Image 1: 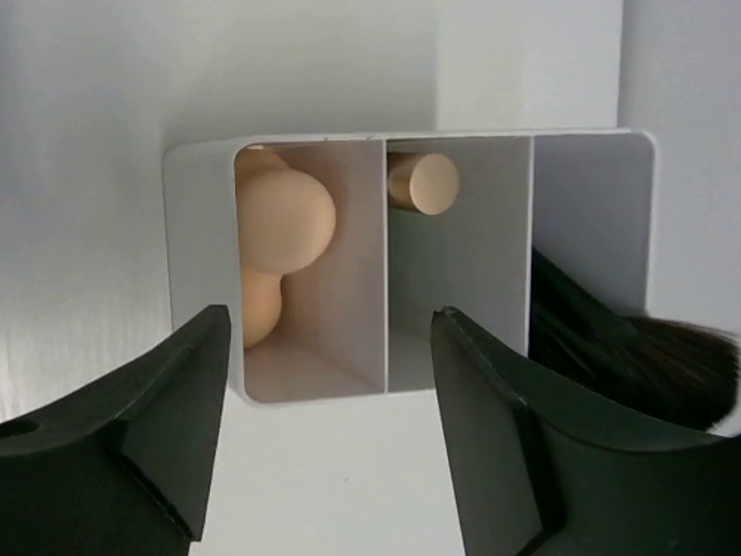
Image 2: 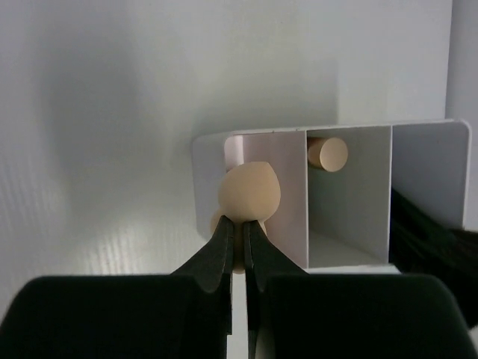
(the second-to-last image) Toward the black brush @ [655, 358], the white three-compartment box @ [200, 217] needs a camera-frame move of 16 cm right, 5 cm down and 1 cm back.
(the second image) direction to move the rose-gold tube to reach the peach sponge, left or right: left
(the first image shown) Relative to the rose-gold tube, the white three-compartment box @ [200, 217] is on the left in the image.
